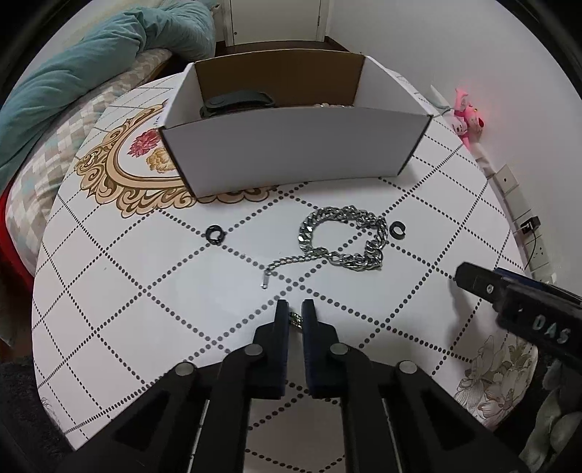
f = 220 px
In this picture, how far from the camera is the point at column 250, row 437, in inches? 3.9 in
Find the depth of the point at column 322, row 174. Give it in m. 0.165 m
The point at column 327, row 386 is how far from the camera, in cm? 6.7 cm
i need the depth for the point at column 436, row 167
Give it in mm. 192 mm
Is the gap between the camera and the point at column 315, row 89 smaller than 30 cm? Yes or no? yes
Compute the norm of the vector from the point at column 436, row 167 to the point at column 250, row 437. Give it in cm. 28.6 cm
